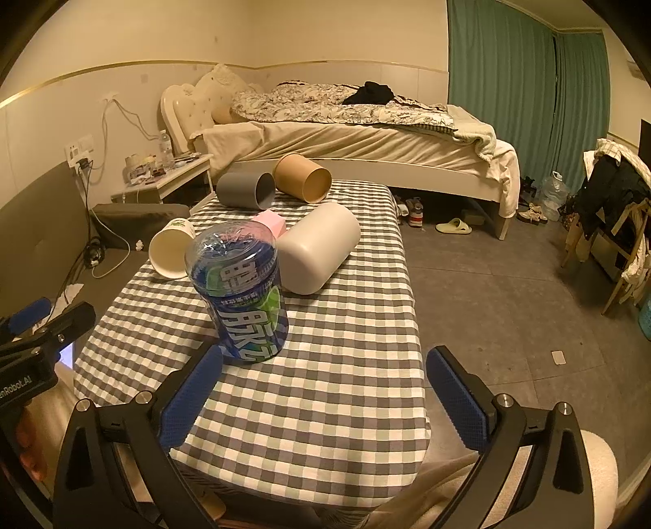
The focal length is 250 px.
**What's the camera depth reading for the point at 357,363? Give it in metres.**
Around 0.210 metres.

**Do you think the grey cup @ 244,190 or the bed @ 358,134 is closer to the camera?**
I'd say the grey cup.

**Give the range difference of the point at 366,87 relative to the blue plastic cup @ 240,297. Give it in metres.**
1.339 metres farther.

**Does the camera see the brown paper cup @ 303,178 from a shorter distance than the cream cup @ 317,254?**
no

**closer one? the point at 374,289 / the point at 490,165**
Pretty sure it's the point at 374,289.

**Need depth of the point at 343,441 from the camera. Give it in metres.**
Looks like 0.156 metres.

